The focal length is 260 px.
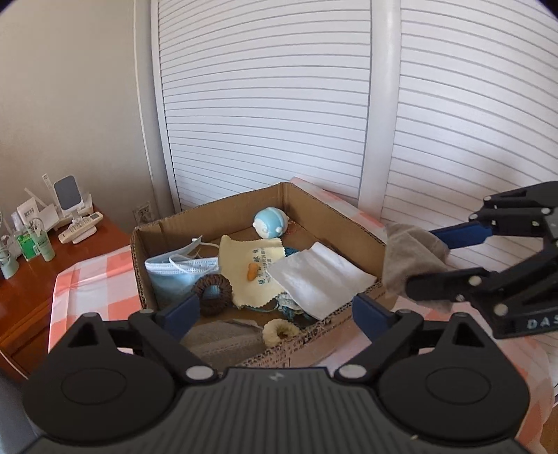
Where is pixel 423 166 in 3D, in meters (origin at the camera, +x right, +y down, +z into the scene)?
(0.255, -0.119, 0.387)

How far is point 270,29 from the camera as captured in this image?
1.448 feet

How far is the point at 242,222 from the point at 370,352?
1.163ft

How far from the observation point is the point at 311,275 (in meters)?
0.290

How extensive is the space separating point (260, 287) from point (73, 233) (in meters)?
0.519

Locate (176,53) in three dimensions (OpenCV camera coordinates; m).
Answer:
(-0.310, -0.567, 0.624)

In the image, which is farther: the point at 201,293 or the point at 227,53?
the point at 227,53

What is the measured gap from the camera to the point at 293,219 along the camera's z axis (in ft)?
1.426

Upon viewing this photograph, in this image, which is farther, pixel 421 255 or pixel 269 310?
pixel 269 310

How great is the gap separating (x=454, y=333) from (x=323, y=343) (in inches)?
6.21

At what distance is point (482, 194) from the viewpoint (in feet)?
1.102

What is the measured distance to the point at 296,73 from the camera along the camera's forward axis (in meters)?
0.472

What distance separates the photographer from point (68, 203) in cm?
48.9

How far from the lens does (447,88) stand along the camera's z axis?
29.3 cm

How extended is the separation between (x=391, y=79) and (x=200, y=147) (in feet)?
1.991

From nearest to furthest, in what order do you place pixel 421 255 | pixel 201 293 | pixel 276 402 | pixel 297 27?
pixel 276 402 → pixel 421 255 → pixel 201 293 → pixel 297 27

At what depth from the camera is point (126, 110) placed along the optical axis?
0.730 meters
